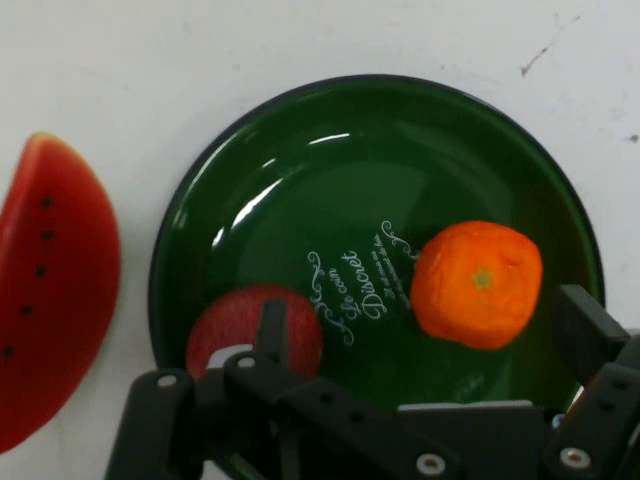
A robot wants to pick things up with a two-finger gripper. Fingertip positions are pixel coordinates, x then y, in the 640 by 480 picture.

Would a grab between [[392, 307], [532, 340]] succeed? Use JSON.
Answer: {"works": true}

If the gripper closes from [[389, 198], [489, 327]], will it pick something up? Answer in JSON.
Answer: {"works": false, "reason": "finger_hits_object"}

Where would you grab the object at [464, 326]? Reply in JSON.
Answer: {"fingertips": [[416, 225], [525, 354]]}

